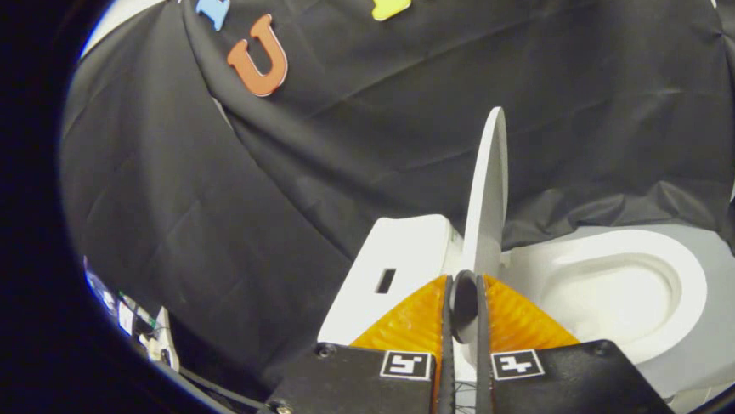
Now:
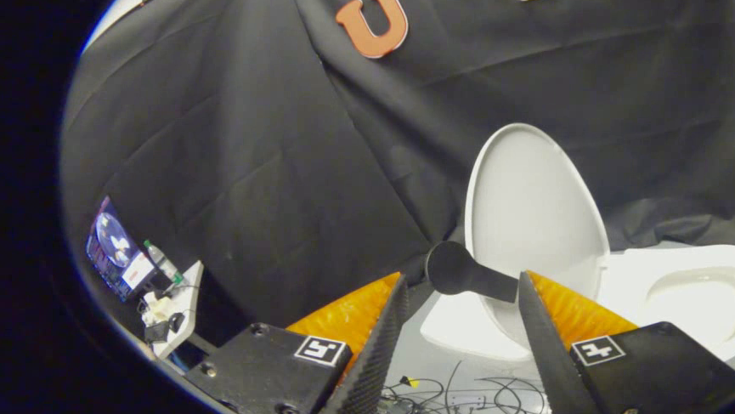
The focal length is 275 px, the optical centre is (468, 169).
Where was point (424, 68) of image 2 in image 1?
[308, 100]
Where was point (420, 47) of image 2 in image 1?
[300, 80]
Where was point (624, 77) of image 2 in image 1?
[492, 78]
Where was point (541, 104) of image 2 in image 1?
[419, 117]
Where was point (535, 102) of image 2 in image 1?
[413, 117]
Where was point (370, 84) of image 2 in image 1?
[264, 122]
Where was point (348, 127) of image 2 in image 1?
[253, 164]
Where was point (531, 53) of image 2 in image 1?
[396, 70]
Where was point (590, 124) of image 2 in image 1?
[468, 129]
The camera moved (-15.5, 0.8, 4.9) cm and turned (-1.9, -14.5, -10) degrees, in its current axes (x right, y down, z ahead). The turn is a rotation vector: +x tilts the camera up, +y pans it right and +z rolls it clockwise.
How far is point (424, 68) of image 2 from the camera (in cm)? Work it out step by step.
Same point in image 1: (308, 100)
Lens distortion: too large to triangulate
Estimated depth: about 95.8 cm
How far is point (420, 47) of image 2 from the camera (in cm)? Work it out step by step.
Same point in image 1: (300, 80)
Lens distortion: too large to triangulate
Estimated depth: about 90.3 cm
